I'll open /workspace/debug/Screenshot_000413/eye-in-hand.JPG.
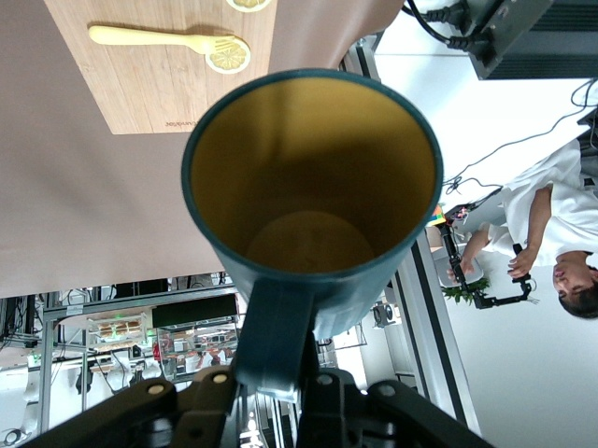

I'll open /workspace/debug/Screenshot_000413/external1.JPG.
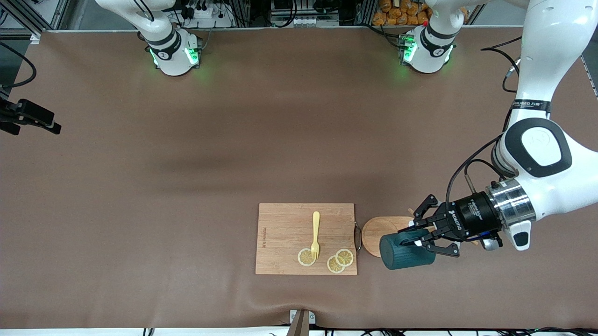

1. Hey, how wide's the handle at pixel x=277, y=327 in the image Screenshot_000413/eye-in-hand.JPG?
19 mm.
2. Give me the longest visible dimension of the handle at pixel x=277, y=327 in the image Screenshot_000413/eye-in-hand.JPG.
31 mm.
